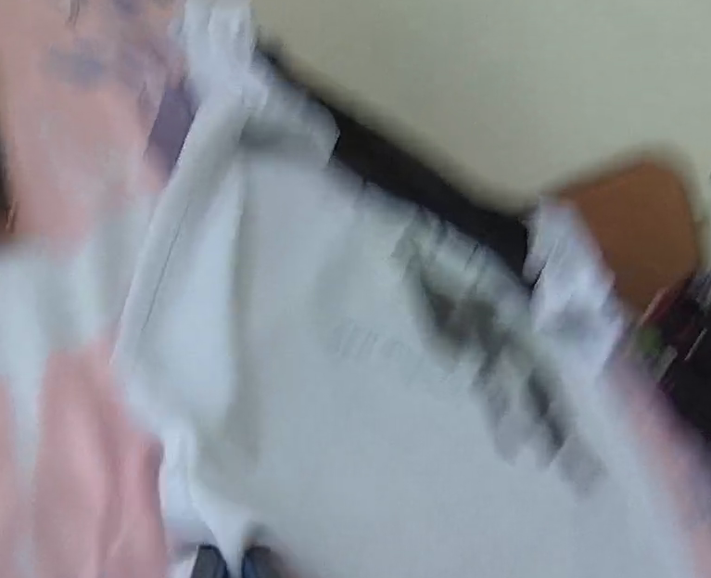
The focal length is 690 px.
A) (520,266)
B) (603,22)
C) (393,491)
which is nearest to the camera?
(393,491)

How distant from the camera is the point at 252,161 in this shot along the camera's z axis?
41.3cm

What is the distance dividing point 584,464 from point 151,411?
321mm

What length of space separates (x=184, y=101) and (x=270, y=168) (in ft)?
0.256

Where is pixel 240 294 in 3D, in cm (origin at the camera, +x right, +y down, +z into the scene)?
(-5.3, 0.2, 31.7)

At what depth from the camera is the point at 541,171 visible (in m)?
0.809

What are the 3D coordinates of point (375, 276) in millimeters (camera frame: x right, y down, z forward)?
(12, -7, 418)

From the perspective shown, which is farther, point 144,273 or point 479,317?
point 479,317

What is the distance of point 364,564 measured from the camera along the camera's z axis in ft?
0.861

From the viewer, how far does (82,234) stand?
0.943 ft

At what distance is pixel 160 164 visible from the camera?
36.5 cm

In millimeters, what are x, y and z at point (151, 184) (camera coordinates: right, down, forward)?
(-103, -56, 346)

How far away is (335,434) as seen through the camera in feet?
0.988

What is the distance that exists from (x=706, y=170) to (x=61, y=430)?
32.98 inches

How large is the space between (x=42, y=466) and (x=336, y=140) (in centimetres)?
35.7

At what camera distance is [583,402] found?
0.509m

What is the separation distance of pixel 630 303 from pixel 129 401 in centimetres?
71.4

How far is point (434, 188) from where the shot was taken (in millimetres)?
568

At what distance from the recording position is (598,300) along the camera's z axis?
59.9cm

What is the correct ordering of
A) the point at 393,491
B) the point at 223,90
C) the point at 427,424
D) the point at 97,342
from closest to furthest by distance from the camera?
the point at 97,342, the point at 393,491, the point at 427,424, the point at 223,90

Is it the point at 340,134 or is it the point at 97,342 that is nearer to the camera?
the point at 97,342

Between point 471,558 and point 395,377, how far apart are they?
0.335ft
